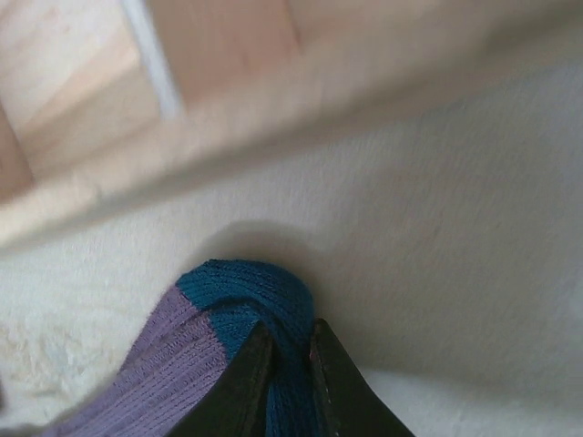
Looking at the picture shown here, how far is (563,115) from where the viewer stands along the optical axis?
64mm

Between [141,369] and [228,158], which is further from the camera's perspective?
[141,369]

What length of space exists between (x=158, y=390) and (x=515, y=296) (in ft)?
0.366

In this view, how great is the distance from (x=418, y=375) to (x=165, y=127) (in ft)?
0.303

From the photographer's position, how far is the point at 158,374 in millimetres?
120

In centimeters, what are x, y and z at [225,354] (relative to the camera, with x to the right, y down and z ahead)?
(-1.8, 3.9, 10.1)

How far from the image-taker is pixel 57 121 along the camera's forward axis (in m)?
0.115

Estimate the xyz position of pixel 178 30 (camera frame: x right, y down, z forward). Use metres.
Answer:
(-0.027, -0.046, 0.088)

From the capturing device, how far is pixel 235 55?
8.3 cm

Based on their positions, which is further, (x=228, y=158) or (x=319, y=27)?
(x=228, y=158)

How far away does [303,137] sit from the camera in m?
0.086

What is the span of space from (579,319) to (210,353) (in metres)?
0.090

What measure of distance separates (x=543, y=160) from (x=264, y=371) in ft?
0.218

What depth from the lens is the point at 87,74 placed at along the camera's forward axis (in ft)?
0.341

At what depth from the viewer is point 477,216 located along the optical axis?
2.92 inches

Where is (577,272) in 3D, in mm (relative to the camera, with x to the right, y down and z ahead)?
(56, 11, 69)

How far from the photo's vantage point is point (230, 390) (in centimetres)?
6.1

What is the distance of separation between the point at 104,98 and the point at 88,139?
1.5 centimetres

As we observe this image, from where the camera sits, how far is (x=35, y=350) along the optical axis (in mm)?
166

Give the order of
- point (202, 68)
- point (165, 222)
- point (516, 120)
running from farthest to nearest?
point (165, 222)
point (202, 68)
point (516, 120)

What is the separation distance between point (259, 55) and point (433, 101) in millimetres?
39

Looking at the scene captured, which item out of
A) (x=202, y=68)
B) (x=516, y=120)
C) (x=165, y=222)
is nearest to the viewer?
(x=516, y=120)

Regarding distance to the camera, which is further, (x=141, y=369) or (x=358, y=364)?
(x=141, y=369)
